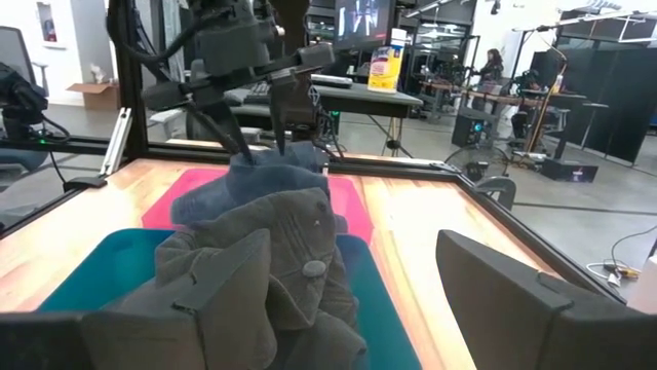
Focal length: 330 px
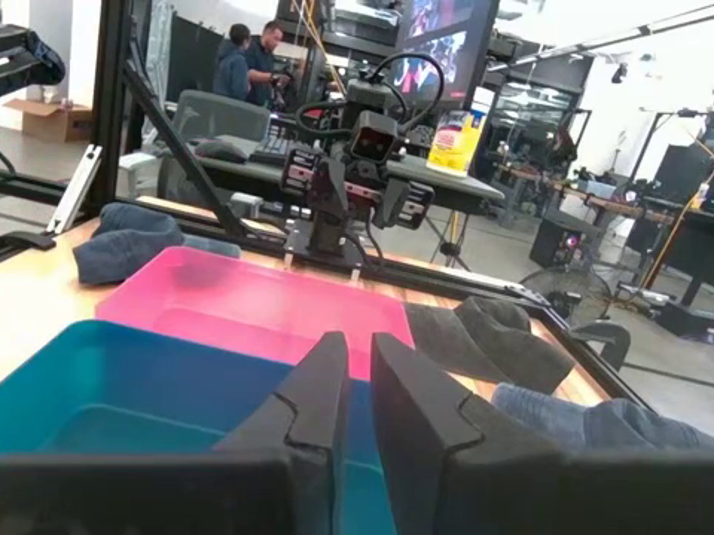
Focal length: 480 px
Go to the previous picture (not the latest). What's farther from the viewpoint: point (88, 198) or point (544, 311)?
Point (88, 198)
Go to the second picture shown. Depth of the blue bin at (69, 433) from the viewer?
Approx. 31.7 centimetres
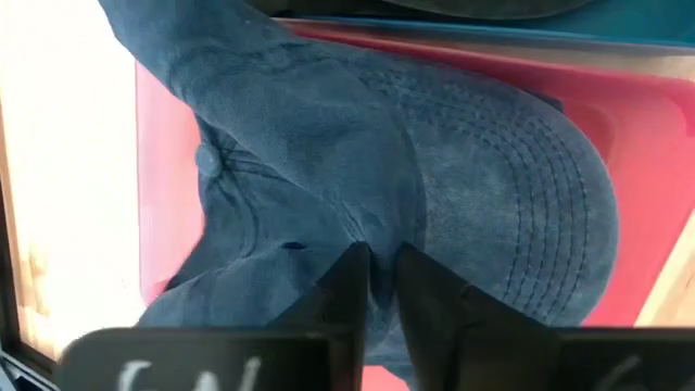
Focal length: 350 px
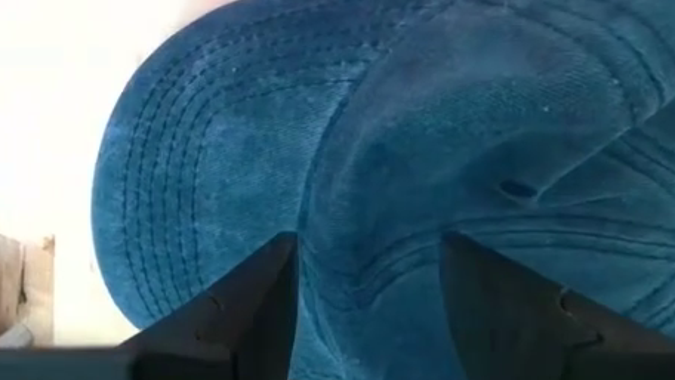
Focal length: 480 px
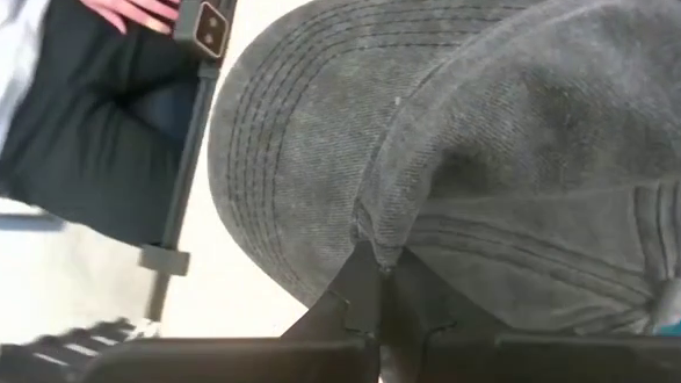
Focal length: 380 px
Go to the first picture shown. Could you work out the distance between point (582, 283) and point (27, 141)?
Approx. 107.5 centimetres
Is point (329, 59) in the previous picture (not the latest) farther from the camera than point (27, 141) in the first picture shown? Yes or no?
No
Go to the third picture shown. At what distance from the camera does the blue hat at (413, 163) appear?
Approx. 11.4 centimetres
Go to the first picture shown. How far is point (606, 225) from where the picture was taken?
Approx. 293.0 centimetres
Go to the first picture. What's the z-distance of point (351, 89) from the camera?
Approx. 122.6 centimetres
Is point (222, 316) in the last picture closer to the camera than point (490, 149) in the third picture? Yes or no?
No
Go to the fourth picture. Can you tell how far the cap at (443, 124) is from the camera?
Approx. 12.1 centimetres
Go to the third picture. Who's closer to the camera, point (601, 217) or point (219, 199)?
Point (601, 217)
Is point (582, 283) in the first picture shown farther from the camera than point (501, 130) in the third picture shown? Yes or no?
Yes
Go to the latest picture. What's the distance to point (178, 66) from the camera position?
Approx. 80.9 centimetres
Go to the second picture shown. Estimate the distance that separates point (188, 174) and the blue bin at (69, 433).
Approx. 49.8 centimetres
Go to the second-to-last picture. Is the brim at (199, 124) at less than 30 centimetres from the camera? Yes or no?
Yes
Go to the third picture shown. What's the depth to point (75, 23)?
Approx. 29.0 centimetres
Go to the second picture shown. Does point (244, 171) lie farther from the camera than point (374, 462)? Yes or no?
Yes
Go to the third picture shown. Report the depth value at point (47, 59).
Approx. 31.1 centimetres
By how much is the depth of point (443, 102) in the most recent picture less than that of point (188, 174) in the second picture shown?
63.5 centimetres
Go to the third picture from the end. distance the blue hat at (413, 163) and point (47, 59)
Approx. 37.0 centimetres
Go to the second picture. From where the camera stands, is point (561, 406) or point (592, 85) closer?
Point (561, 406)
